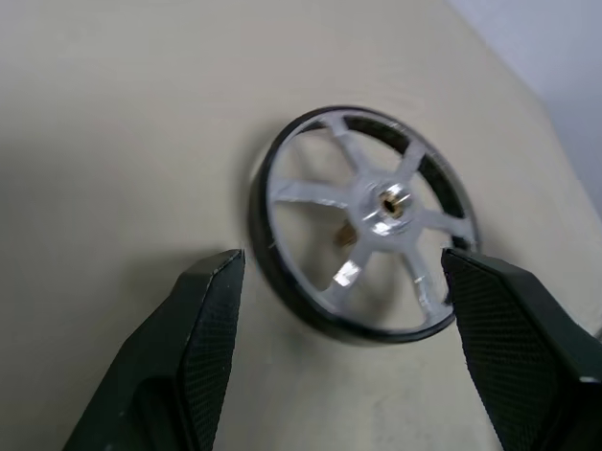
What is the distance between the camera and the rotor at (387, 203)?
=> 13.4 cm
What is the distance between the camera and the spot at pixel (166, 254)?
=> 10.6 cm
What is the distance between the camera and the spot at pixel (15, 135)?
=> 9.7 cm
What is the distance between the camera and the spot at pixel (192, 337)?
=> 6.3 cm
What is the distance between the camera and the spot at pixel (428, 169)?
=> 15.9 cm
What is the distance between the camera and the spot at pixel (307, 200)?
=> 13.3 cm
